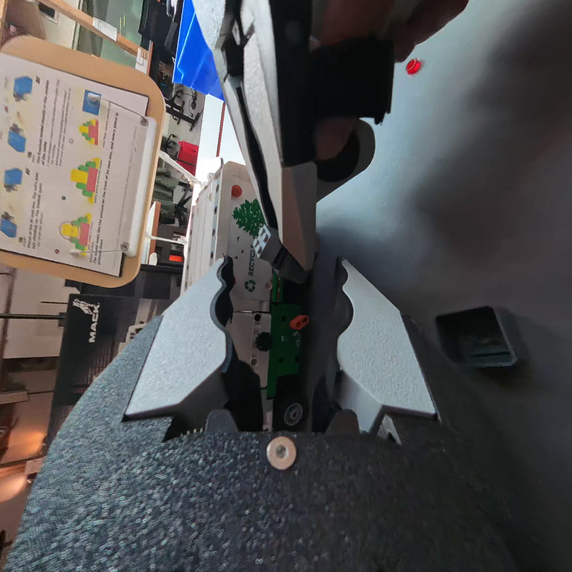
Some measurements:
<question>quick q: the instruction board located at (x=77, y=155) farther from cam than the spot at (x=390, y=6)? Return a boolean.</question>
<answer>True</answer>
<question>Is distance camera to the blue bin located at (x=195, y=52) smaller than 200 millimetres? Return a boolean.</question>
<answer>False</answer>
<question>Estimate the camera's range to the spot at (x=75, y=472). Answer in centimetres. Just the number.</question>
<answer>5.0</answer>
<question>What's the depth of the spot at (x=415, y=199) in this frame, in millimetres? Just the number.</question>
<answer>148</answer>
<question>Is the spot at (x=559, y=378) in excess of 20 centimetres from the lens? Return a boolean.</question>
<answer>False</answer>
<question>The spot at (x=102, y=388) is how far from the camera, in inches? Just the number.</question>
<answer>2.6</answer>
